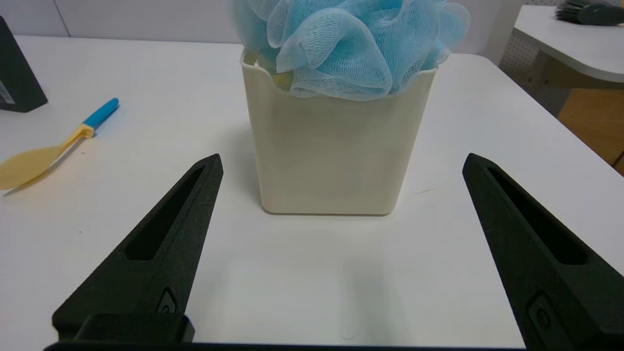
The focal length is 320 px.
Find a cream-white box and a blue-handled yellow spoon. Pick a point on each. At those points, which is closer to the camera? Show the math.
Cream-white box: at (337, 150), depth ≈ 21.1 cm
Blue-handled yellow spoon: at (54, 146), depth ≈ 33.0 cm
Depths: 21.1 < 33.0
Closer: cream-white box
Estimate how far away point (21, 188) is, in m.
0.276
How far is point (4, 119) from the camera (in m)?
0.372
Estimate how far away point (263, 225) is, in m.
0.248
